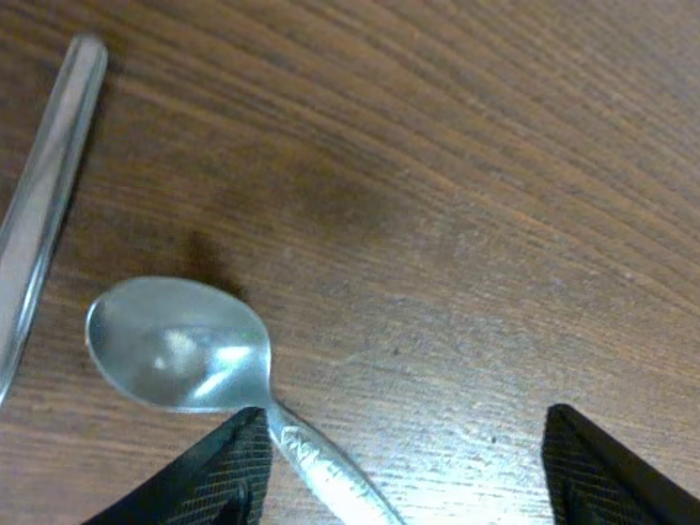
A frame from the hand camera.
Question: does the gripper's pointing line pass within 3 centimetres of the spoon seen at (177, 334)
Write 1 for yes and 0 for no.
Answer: 0

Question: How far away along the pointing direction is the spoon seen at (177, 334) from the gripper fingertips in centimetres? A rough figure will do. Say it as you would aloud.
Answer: One centimetre

